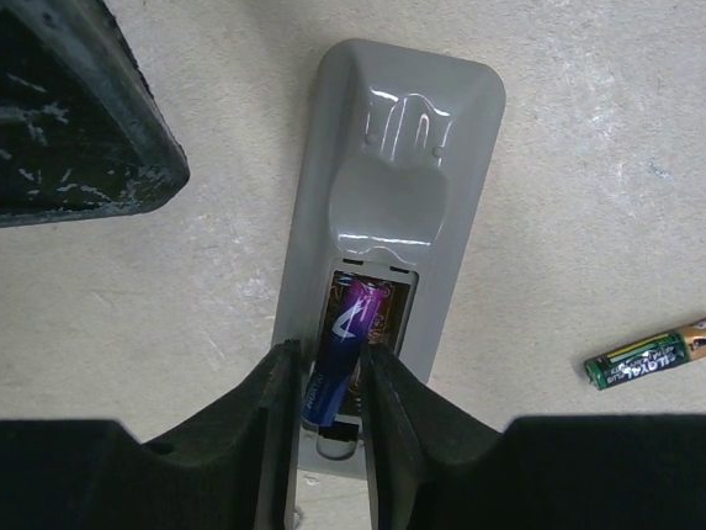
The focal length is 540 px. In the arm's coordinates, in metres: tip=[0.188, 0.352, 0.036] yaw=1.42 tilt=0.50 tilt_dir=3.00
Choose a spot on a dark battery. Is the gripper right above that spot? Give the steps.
Dark battery: pixel (696, 339)
Where the gripper would land: (331, 336)
Error right in the image ≈ 0.113 m
Error up in the image ≈ -0.009 m
Image right, in the arm's axes = (cos(yaw), sin(yaw)) = (cos(1.42), sin(1.42)) = (0.150, 0.989)
Image up, in the arm's axes = (-sin(yaw), cos(yaw)) = (-0.989, 0.150)
Move = error right * image right + error up * image up = 0.113 * (0.150, 0.989) + (-0.009) * (-0.989, 0.150) = (0.026, 0.110) m
Target = tip + move = (0.188, 0.352) + (0.026, 0.110) = (0.214, 0.462) m
Length of the move = sqrt(0.026^2 + 0.110^2) = 0.113 m
Lined up (within 0.02 m)? 0.113 >= 0.02, so no
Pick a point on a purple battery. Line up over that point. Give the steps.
Purple battery: pixel (362, 296)
Where the gripper would land: (331, 336)
Error right in the image ≈ 0.008 m
Error up in the image ≈ 0.012 m
Image right, in the arm's axes = (cos(yaw), sin(yaw)) = (cos(1.42), sin(1.42)) = (0.150, 0.989)
Image up, in the arm's axes = (-sin(yaw), cos(yaw)) = (-0.989, 0.150)
Move = error right * image right + error up * image up = 0.008 * (0.150, 0.989) + 0.012 * (-0.989, 0.150) = (-0.011, 0.010) m
Target = tip + move = (0.188, 0.352) + (-0.011, 0.010) = (0.177, 0.362) m
Length of the move = sqrt((-0.011)^2 + 0.010^2) = 0.015 m
Lined up already (within 0.02 m)? 0.015 < 0.02, so yes
